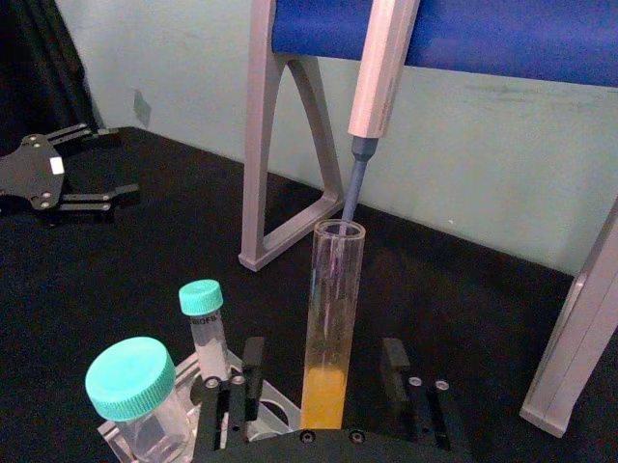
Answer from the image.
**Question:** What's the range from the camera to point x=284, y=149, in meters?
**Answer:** Around 0.545 m

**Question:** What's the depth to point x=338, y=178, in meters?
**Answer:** Around 0.457 m

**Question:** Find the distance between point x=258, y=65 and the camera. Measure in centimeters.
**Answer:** Around 31.4 cm

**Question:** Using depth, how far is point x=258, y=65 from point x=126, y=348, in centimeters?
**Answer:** Around 24.4 cm

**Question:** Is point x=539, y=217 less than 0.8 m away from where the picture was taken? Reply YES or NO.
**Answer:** YES

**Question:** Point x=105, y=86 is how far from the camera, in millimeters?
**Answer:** Around 797 mm

